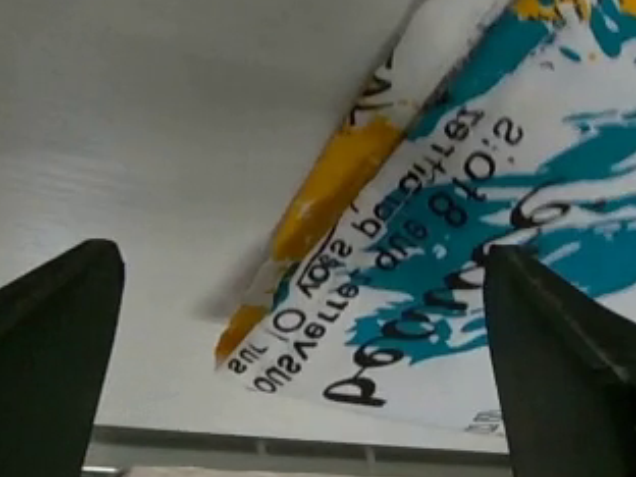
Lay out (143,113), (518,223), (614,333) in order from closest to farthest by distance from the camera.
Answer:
(614,333) → (143,113) → (518,223)

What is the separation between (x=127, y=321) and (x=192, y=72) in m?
0.099

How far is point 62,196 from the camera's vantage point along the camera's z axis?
0.180m

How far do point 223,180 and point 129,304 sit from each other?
60mm

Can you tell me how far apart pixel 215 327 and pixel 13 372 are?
5.21 inches

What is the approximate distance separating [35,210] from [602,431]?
137 millimetres

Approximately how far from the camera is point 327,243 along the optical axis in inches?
7.72

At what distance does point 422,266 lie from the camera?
7.88 inches

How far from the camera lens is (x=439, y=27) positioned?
14.8cm

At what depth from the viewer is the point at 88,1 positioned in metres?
0.136

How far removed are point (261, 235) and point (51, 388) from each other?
0.088 m

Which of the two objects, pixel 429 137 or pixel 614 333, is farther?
pixel 429 137

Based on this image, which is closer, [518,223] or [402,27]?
[402,27]

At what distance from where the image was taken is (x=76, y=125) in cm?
16.1

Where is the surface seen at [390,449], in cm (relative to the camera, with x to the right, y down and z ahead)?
(3.1, 8.8, 34.6)

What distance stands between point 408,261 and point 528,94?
5.7 cm

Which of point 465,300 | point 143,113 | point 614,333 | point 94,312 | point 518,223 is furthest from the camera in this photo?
point 465,300

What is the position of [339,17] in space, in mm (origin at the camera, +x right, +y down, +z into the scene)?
(4, -41, 145)

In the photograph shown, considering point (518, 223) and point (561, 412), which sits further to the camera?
point (518, 223)

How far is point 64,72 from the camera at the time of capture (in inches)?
5.87

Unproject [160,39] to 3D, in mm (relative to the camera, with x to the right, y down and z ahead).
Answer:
(-29, -37, 145)

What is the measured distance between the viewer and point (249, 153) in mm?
174

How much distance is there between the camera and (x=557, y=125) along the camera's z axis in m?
0.164
